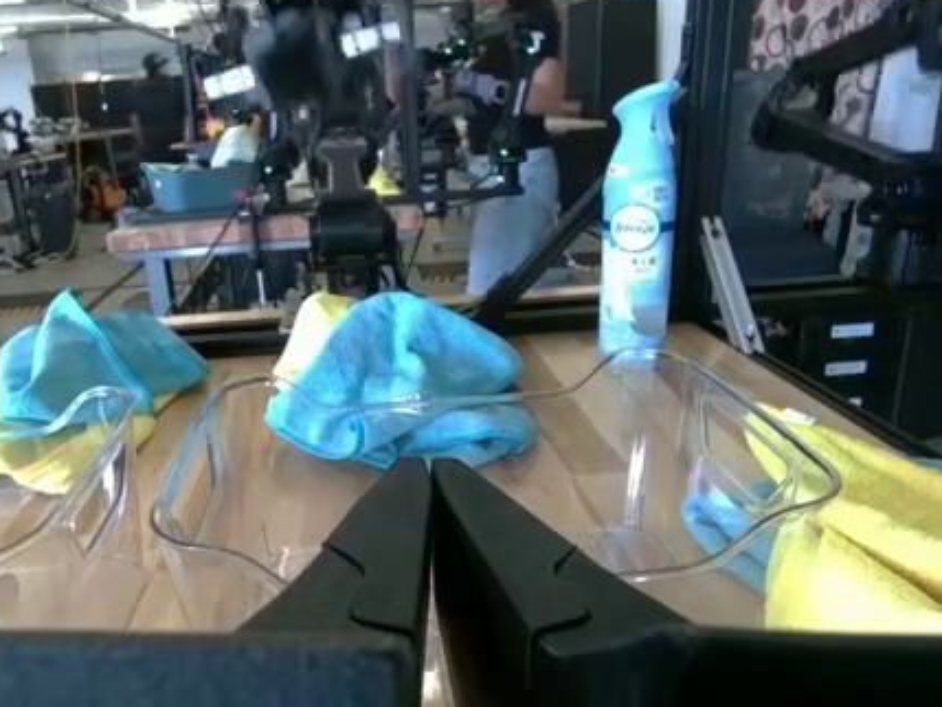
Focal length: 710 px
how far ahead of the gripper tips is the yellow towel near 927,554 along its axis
I'd say 5.2 in.
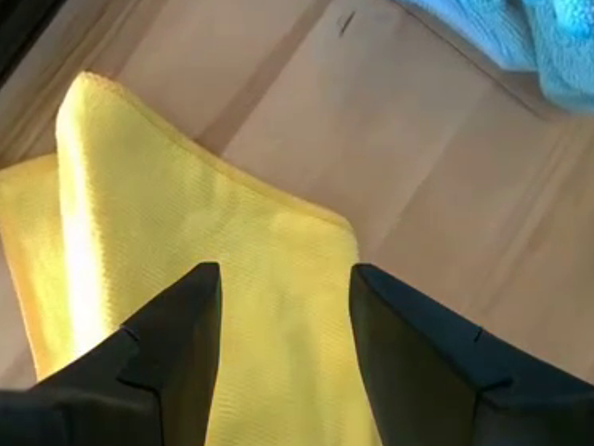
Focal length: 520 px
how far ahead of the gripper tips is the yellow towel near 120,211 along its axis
I'd say 3.8 in.
